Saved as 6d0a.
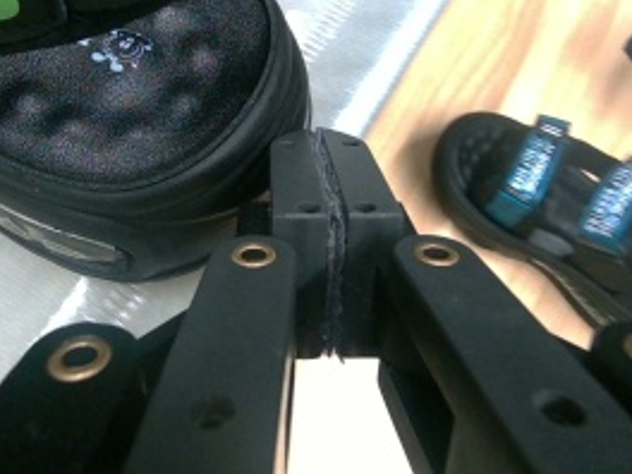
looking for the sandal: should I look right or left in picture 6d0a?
Right.
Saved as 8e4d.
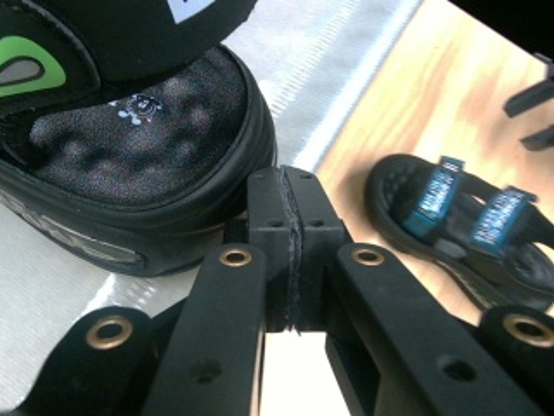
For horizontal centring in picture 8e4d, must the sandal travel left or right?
Left.
